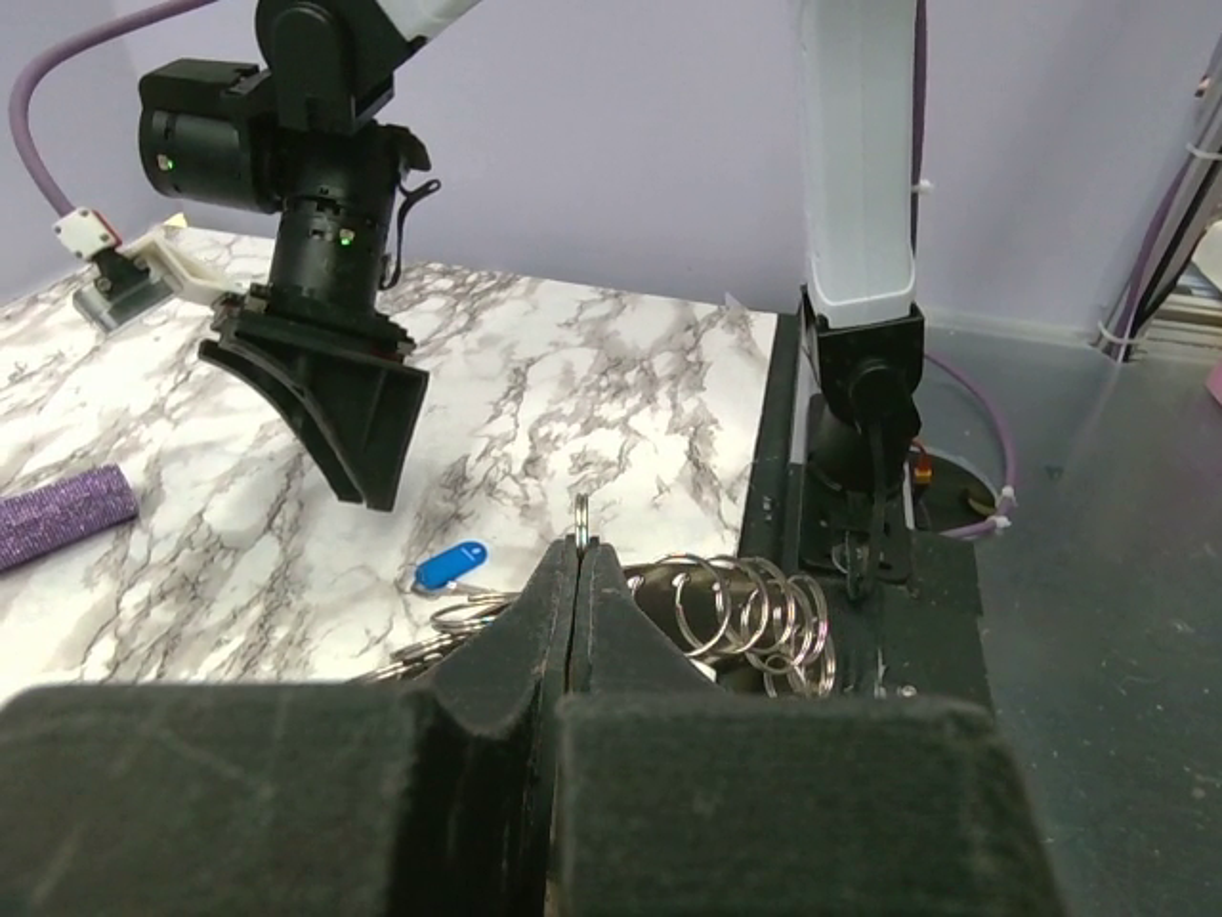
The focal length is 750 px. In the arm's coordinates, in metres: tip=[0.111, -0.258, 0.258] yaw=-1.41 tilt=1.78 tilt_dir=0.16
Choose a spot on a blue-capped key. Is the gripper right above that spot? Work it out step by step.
Blue-capped key: pixel (451, 564)
Spot straight below the gripper: below the picture
Error right in the picture ≈ -0.090 m
Error up in the picture ≈ 0.225 m
Picture right, in the arm's axes = (cos(yaw), sin(yaw)) = (cos(-1.41), sin(-1.41)) = (0.160, -0.987)
Picture up, in the arm's axes = (-sin(yaw), cos(yaw)) = (0.987, 0.160)
Move = error right × picture right + error up × picture up = -0.090 × (0.160, -0.987) + 0.225 × (0.987, 0.160) = (0.208, 0.125) m
New position = tip + move = (0.111, -0.258) + (0.208, 0.125) = (0.319, -0.133) m
Length of the move = √(0.208² + 0.125²) = 0.243 m
Lined up (within 0.02 m)? 0.243 ≥ 0.02, so no
